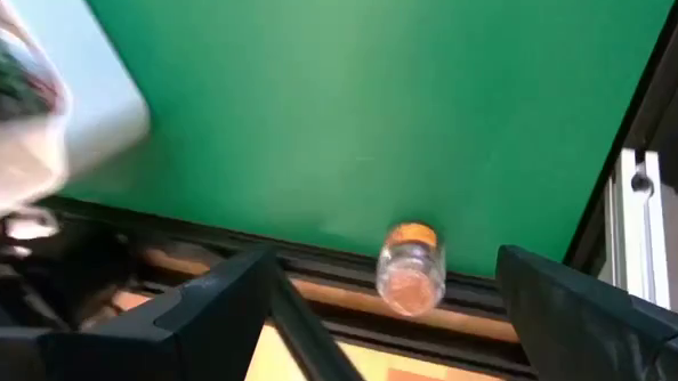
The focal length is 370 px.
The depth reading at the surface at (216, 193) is 28.3 cm.
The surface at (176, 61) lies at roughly 24.4 cm from the camera.
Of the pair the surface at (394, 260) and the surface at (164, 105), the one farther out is the surface at (164, 105).
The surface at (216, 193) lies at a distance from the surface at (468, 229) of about 18.8 cm.
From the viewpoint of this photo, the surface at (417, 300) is 21.6 cm away.
